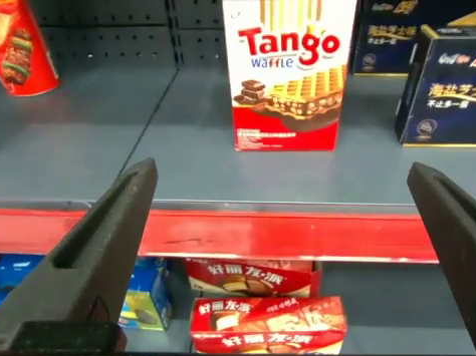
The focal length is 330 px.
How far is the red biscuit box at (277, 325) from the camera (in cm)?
52.1
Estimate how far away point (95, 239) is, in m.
0.082
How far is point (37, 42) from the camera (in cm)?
40.4
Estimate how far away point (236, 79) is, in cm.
28.0
